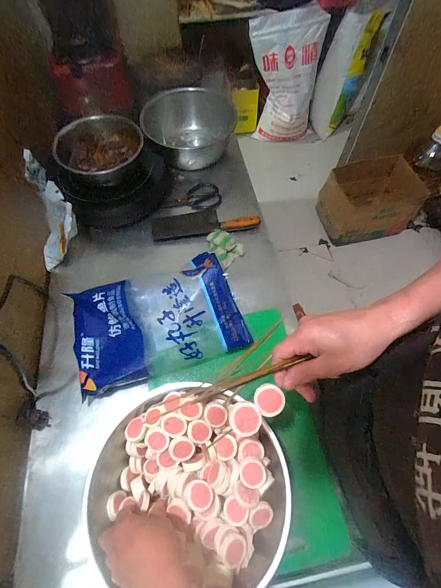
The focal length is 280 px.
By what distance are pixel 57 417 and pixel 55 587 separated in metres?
0.269

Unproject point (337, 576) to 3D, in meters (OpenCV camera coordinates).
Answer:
(0.186, 0.450, 0.453)

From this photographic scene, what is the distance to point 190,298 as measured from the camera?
58.6cm

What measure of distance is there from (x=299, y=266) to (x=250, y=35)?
119.4cm

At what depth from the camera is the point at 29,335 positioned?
2.059 feet

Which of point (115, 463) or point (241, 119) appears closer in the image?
point (115, 463)

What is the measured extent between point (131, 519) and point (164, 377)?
0.257 m

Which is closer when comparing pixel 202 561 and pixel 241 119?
pixel 202 561

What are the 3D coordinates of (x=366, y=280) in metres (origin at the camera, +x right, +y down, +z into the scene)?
(0.820, -0.075, 1.600)

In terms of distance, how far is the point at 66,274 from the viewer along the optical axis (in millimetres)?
769

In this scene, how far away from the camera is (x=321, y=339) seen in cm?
31.7

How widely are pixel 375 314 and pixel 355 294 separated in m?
1.408

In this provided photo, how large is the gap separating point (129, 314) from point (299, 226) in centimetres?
171.3

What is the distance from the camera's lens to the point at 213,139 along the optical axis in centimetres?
101.4

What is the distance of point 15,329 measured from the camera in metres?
0.598

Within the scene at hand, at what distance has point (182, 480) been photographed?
1.476 ft

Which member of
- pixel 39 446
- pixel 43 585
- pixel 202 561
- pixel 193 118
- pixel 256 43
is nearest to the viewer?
pixel 202 561

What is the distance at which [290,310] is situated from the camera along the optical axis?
72.0cm

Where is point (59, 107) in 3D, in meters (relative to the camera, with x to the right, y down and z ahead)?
(-0.462, -0.537, 0.817)

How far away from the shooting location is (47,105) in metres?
0.811

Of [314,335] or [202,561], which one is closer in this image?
[314,335]

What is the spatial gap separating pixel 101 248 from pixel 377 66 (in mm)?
1545

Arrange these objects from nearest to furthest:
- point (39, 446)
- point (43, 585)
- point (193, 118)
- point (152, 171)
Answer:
point (43, 585), point (39, 446), point (152, 171), point (193, 118)
